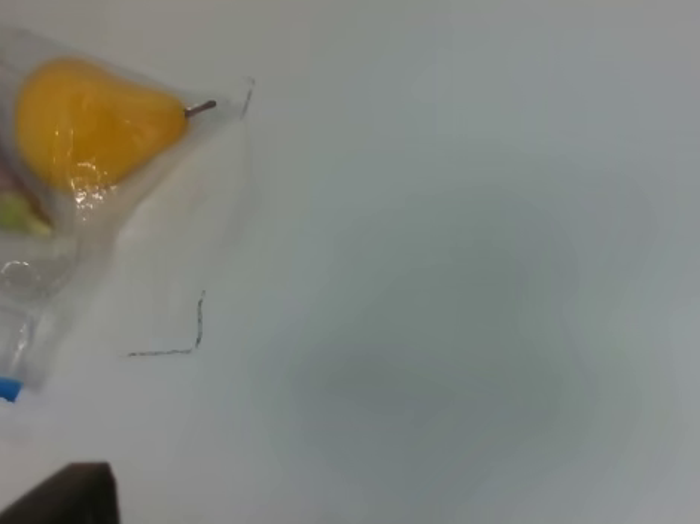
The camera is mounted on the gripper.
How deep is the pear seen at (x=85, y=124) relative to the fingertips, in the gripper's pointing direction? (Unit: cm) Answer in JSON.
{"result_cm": 40.1}
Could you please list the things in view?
Yellow pear, clear plastic bag, white surface, dark marks, small blue piece, dark object at the bottom edge
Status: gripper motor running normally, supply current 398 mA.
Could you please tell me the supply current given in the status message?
398 mA
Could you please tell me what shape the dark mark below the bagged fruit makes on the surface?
It makes a corner shape, like a backwards letter L.
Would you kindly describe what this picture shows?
A yellow pear in a clear plastic bag lies at the left side of a mostly bare white surface with a few dark marks drawn on it.
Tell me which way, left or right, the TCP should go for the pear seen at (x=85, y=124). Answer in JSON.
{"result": "left"}
